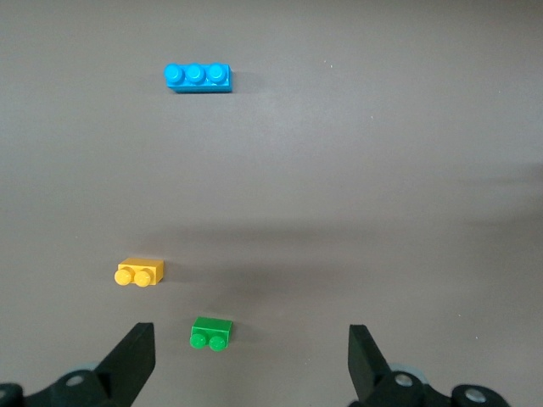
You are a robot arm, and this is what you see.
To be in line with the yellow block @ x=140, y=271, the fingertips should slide 20 centimeters to the left.
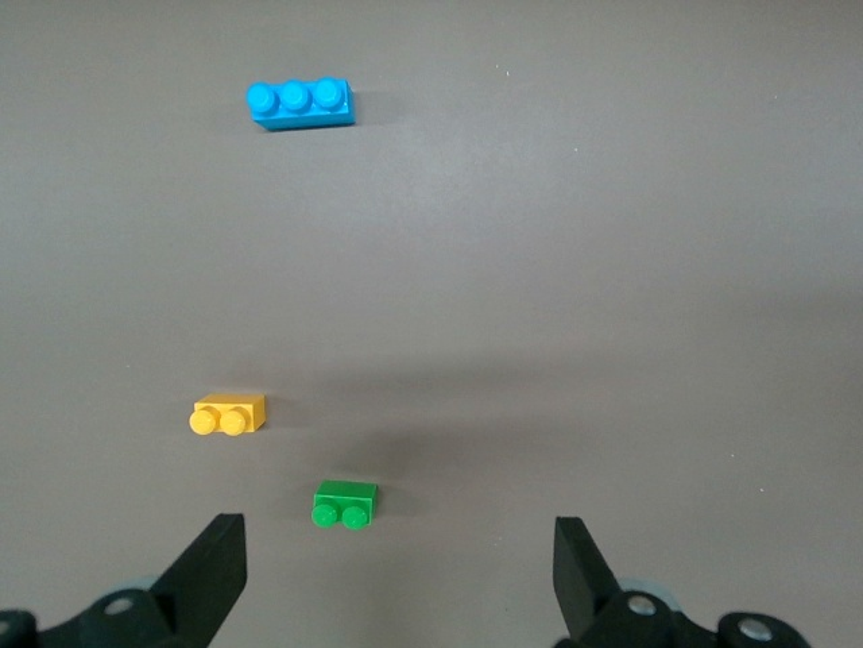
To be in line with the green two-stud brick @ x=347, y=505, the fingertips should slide 8 centimeters to the left.
